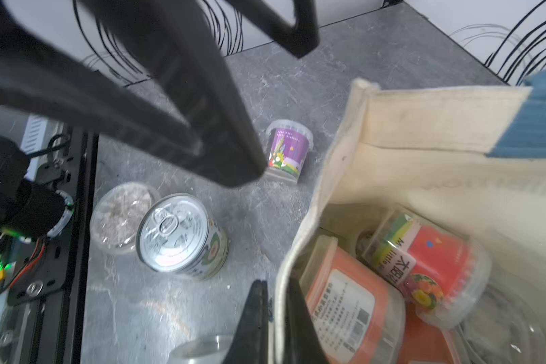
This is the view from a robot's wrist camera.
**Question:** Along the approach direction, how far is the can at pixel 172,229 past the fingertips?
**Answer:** Around 11.5cm forward.

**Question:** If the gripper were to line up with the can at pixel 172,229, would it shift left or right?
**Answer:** I'm going with left.

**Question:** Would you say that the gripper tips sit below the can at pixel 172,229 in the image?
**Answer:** Yes.

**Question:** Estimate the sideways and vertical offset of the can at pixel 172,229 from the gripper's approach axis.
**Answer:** Move 10.5cm left and 7.5cm down.

